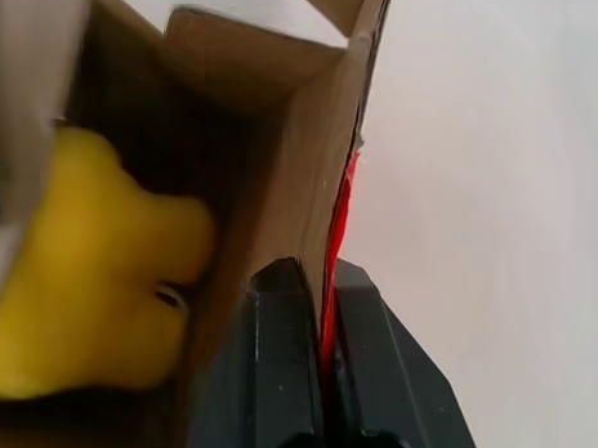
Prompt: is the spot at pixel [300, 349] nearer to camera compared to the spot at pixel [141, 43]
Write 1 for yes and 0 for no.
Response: 1

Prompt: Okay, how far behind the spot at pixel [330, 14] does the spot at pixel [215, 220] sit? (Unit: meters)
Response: 0.065

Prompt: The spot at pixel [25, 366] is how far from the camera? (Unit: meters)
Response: 0.132

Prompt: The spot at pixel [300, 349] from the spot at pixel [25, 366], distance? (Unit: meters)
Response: 0.103

